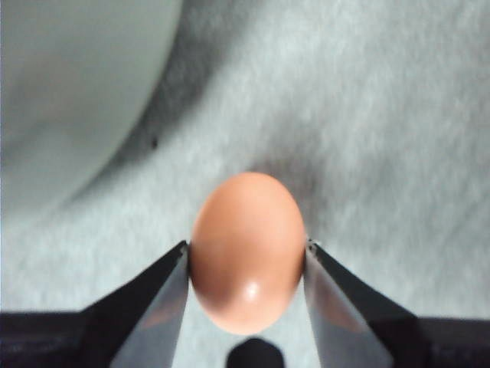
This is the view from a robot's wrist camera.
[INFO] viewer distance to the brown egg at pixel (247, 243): 4.3in.
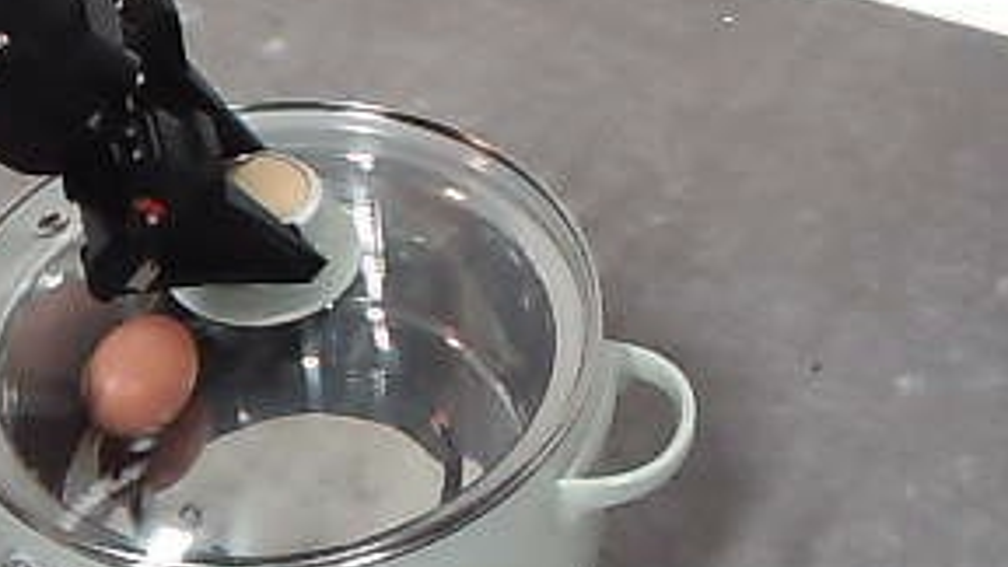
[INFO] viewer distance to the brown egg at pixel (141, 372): 24.4in.
